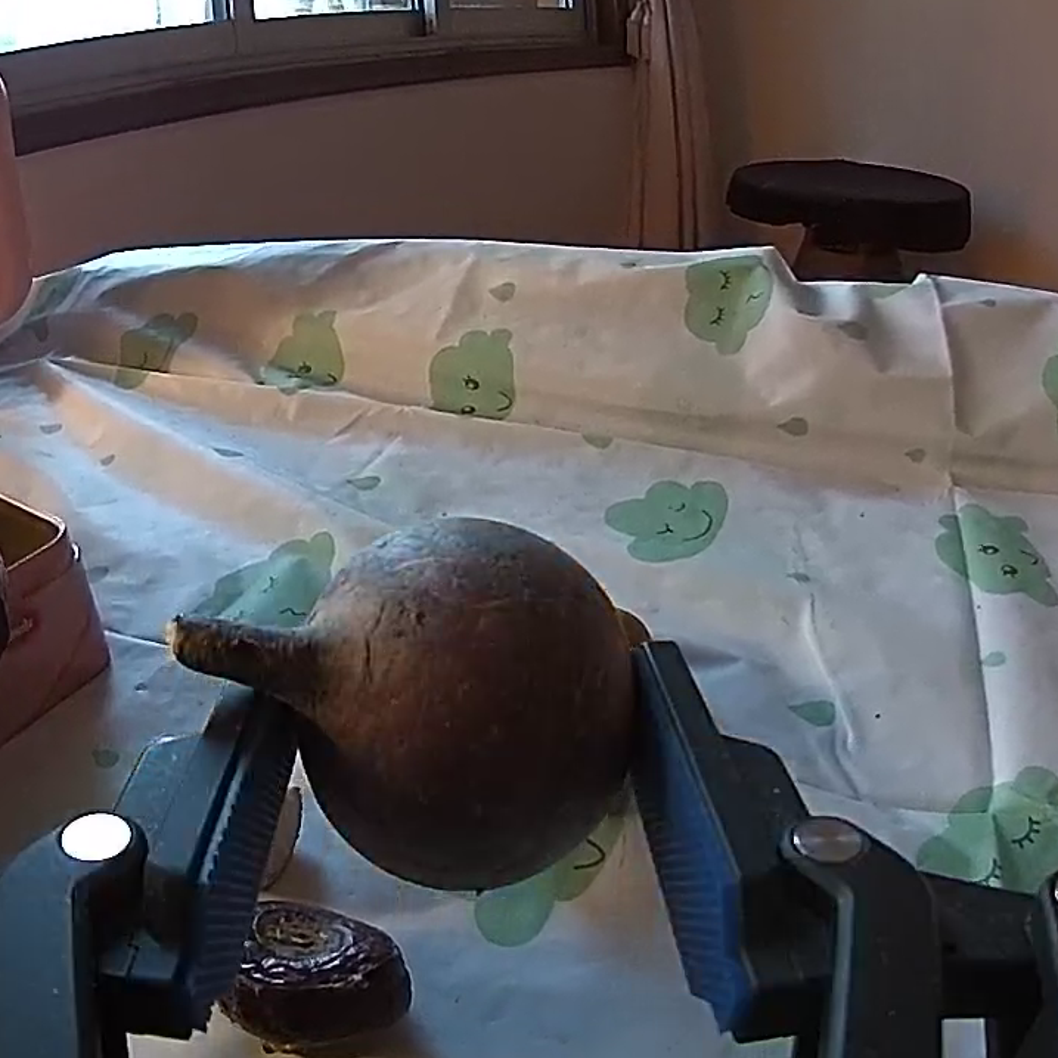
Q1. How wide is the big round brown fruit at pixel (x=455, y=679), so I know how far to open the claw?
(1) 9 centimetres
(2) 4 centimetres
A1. (2)

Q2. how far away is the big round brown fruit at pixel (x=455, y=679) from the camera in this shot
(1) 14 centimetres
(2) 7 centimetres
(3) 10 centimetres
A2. (3)

